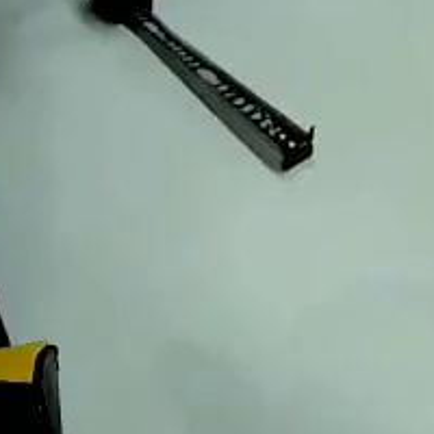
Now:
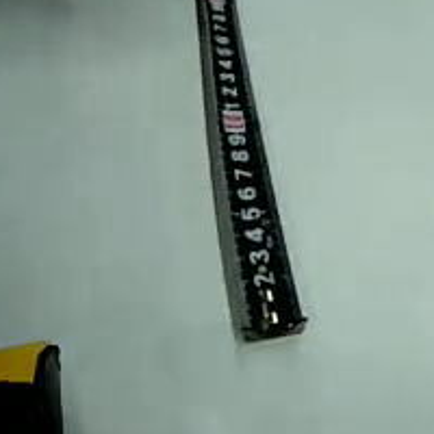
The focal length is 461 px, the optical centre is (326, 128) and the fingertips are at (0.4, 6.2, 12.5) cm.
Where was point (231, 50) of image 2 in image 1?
[197, 63]
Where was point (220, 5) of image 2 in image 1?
[160, 34]
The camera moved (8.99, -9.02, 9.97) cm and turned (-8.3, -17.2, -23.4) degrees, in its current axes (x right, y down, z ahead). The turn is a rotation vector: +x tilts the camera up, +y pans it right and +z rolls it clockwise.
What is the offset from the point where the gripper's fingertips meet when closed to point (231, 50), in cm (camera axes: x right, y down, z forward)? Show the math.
Match in image 1: (197, 63)
Lens distortion: small
Corrected for the turn = (197, 63) rotated by (8.3, 17.2, 23.4) degrees = (383, -22)
Shift in x = 383 - 231 = 152 px
Pixels from centre = 383 - 326 = 57 px
Depth = (focal length * move right - pixels from centre * move ahead) / shift = (461 * 8.99 - 57 * 9.97) / 152 = (4144.39 - 568.29) / 152 = 3576.1 / 152 = 23.5 cm
Right of the camera ~ -5.0 cm
Down from the camera ~ -4.0 cm
Offset = (right, down, depth) - fingertips = (-5.0, -4.0, 23.5) - (0.4, 6.2, 12.5) = (-5.4, -10.2, 11.0) cm
If I closed now, would that point be between the fingertips? no
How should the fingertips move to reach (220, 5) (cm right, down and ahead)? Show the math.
Match in image 1: (160, 34)
Lens distortion: significant, but it mostly cancels in the depth
Corrected for the turn = (160, 34) rotated by (8.3, 17.2, 23.4) degrees = (361, -62)
Shift in x = 361 - 220 = 141 px
Pixels from centre = 361 - 326 = 35 px
Depth = (focal length * move right - pixels from centre * move ahead) / shift = (461 * 8.99 - 35 * 9.97) / 141 = (4144.39 - 348.95) / 141 = 3795.44 / 141 = 26.9 cm
Right of the camera ~ -6.5 cm
Down from the camera ~ -7.5 cm
Offset = (right, down, depth) - fingertips = (-6.5, -7.5, 26.9) - (0.4, 6.2, 12.5) = (-6.9, -13.7, 14.4) cm
If I closed now, would that point be between the fingertips? no
